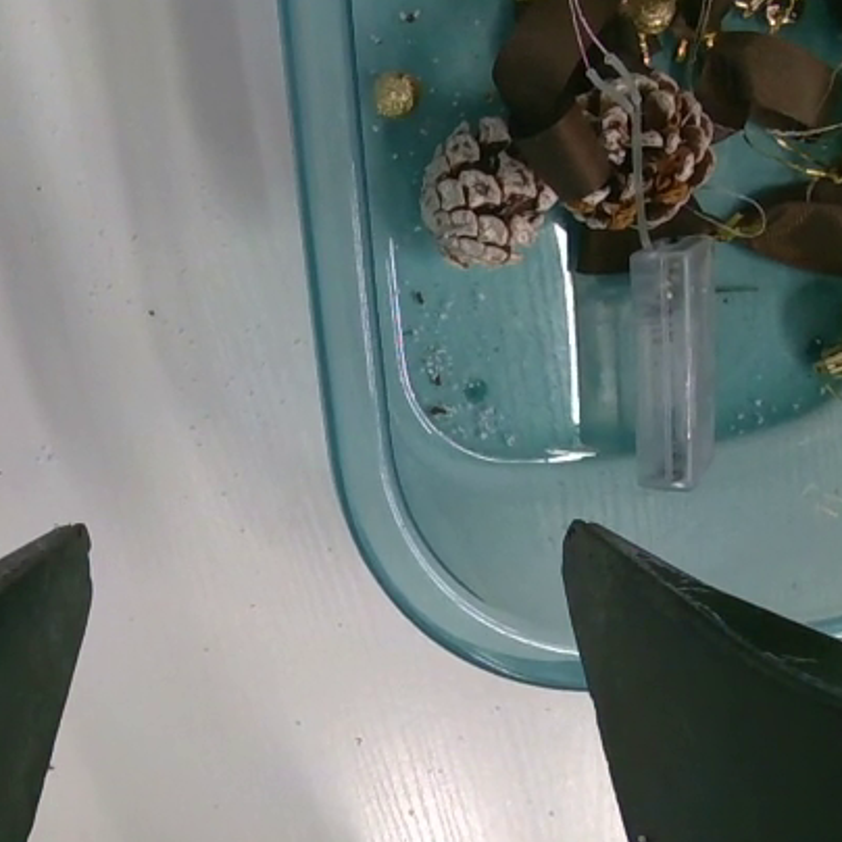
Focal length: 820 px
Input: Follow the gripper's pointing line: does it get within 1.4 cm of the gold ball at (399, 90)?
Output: no
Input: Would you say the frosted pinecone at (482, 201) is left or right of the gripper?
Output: right
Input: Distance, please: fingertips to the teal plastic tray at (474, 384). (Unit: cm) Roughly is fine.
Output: 14 cm
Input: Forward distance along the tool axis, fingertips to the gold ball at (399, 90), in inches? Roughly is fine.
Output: 6 in
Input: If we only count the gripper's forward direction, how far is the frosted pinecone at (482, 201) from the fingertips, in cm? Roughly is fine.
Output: 11 cm
